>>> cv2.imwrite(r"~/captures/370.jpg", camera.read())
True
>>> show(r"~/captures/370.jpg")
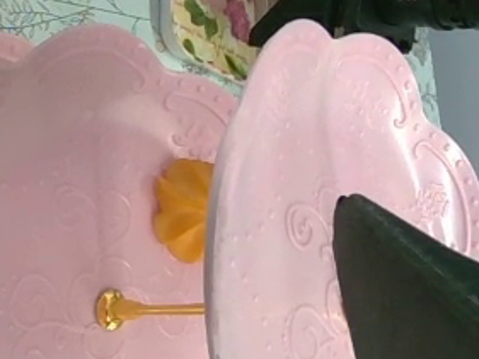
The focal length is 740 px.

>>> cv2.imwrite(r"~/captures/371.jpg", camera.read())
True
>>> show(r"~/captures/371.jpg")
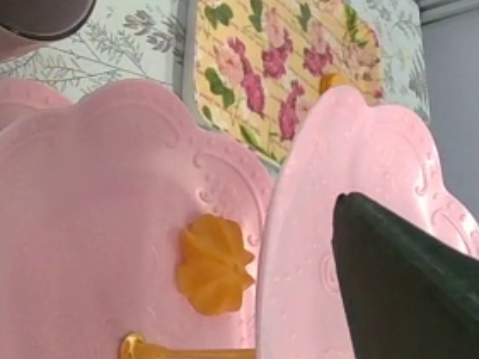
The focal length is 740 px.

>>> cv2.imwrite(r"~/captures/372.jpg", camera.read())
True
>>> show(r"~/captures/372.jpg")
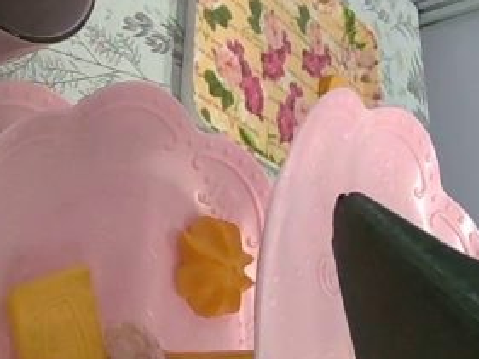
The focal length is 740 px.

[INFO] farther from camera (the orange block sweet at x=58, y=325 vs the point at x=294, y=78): The point at x=294, y=78
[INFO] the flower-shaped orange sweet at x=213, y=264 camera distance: 31 cm
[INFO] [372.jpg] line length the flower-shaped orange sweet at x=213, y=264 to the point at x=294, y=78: 36 cm
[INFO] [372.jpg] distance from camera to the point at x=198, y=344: 31 cm
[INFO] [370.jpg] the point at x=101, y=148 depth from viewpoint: 27 cm
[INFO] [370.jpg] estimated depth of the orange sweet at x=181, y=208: 29 cm
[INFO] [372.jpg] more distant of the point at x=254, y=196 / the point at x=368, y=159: The point at x=254, y=196
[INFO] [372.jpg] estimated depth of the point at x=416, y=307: 11 cm
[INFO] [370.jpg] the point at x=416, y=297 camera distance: 11 cm
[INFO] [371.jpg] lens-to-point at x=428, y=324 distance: 10 cm
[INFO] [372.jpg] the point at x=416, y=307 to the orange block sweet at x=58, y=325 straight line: 16 cm
